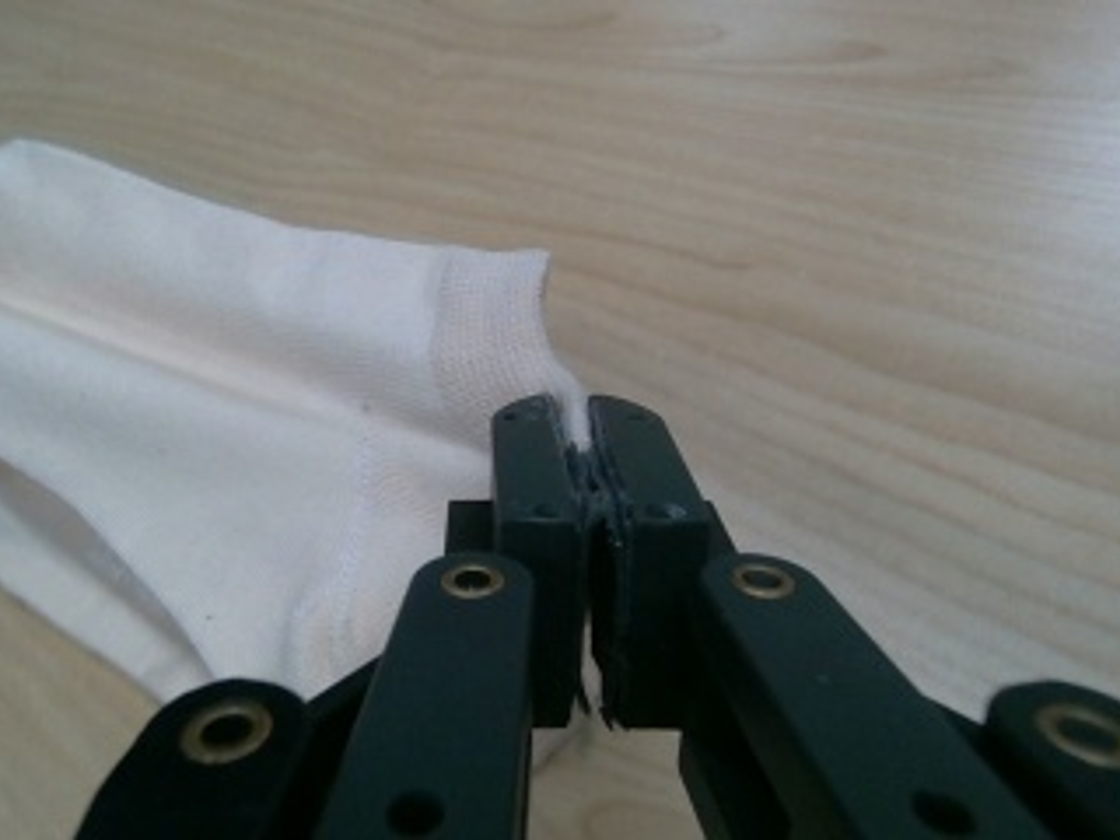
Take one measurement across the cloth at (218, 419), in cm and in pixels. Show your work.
Physical size ≈ 10.5 cm
Edge pixels: (158, 698), (262, 219)
Size in the image = √((262 - 158)² + (698 - 219)²) = 490 px
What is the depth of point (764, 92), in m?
0.228
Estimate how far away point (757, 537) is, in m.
0.154
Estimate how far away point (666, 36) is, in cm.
25.5
